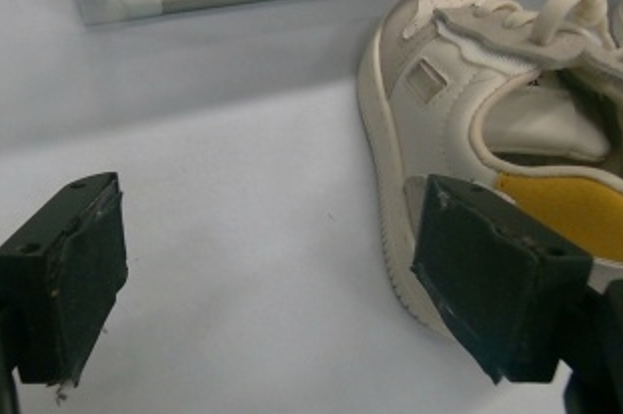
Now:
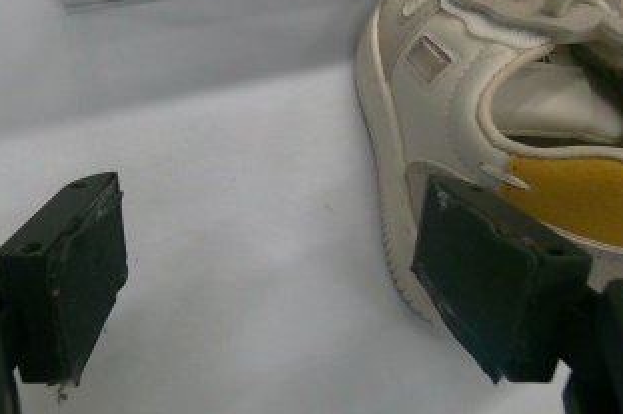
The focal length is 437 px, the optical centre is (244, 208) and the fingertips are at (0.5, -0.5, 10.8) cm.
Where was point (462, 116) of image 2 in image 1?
[456, 135]
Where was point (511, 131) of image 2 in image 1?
[503, 148]
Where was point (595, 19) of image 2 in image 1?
[578, 48]
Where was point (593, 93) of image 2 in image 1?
[578, 114]
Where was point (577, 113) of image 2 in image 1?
[563, 132]
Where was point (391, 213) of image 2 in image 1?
[391, 222]
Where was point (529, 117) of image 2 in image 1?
[519, 135]
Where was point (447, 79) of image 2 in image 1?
[443, 100]
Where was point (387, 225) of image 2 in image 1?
[387, 234]
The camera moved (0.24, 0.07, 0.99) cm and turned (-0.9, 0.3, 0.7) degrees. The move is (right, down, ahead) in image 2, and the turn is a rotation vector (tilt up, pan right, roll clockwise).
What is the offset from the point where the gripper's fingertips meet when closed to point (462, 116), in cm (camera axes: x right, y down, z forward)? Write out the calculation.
In image 1: (456, 135)
Lens distortion: small
Corrected for the turn = (456, 135) rotated by (0.9, -0.3, -0.7) degrees = (453, 126)
Disparity in y = 126 - 116 = 10 px
Pixels from centre = 126 - 208 = -82 px
Depth = (focal length * move down - pixels from centre * move ahead) / disparity = (437 * 0.07 - (-82) * 0.99) / 10 = (30.59 - (-81.18)) / 10 = 111.77 / 10 = 11.2 cm
Right of the camera = (x - centre x) * depth / focal length = (462 - 244) * 11.2 / 437 = 5.6 cm
Down from the camera = (y - centre y) * depth / focal length = (116 - 208) * 11.2 / 437 = -2.4 cm
Offset = (right, down, depth) - fingertips = (5.6, -2.4, 11.2) - (0.5, -0.5, 10.8) = (5.1, -1.9, 0.4) cm
Between the fingers? no
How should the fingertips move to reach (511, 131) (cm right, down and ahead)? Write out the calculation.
In image 1: (503, 148)
Lens distortion: small
Corrected for the turn = (503, 148) rotated by (0.9, -0.3, -0.7) degrees = (500, 138)
Disparity in x = 500 - 511 = -11 px
Pixels from centre = 500 - 244 = 256 px
Depth = (focal length * move right - pixels from centre * move ahead) / disparity = (437 * 0.24 - 256 * 0.99) / (-11) = (104.88 - 253.44) / (-11) = -148.56 / (-11) = 13.5 cm
Right of the camera = (x - centre x) * depth / focal length = (511 - 244) * 13.5 / 437 = 8.2 cm
Down from the camera = (y - centre y) * depth / focal length = (131 - 208) * 13.5 / 437 = -2.4 cm
Offset = (right, down, depth) - fingertips = (8.2, -2.4, 13.5) - (0.5, -0.5, 10.8) = (7.7, -1.9, 2.7) cm
Between the fingers? no
